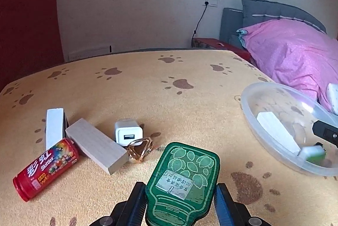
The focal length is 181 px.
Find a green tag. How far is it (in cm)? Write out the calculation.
Pixel: (183, 187)
Edges: (148, 182), (211, 199)
Span in pixels = sqrt((211 - 148)^2 + (199 - 182)^2) = 65 px
True span: about 4.1 cm
Depth = focal length * true span / span in pixels = 181 * 4.1 / 65 = 11.4 cm
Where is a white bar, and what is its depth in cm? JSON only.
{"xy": [54, 127], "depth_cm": 20.0}
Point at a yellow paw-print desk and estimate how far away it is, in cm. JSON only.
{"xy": [150, 87], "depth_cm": 32.4}
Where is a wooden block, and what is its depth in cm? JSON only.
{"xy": [97, 145], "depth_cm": 18.2}
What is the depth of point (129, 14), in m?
1.233
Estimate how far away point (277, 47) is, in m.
1.081
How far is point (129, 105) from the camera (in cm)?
28.1
